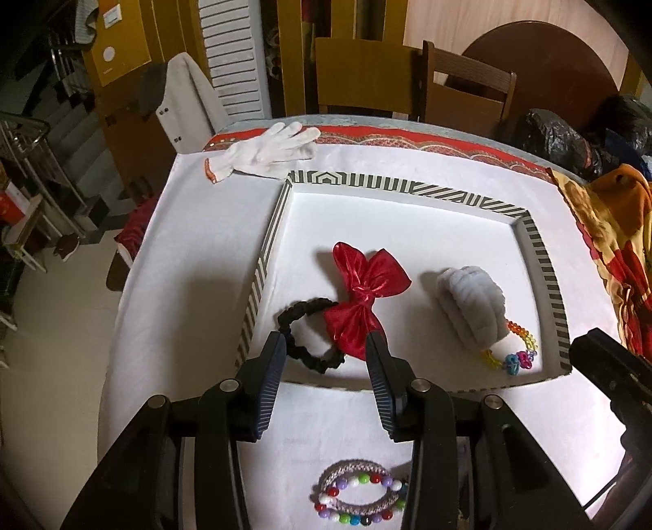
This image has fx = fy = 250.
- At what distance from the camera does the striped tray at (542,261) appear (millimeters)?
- 231 mm
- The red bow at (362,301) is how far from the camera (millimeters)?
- 207 mm
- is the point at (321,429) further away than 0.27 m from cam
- nope
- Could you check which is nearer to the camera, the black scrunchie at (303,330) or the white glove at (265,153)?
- the black scrunchie
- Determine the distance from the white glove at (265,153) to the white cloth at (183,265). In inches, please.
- 8.3 in
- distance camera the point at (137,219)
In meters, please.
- 0.737 m
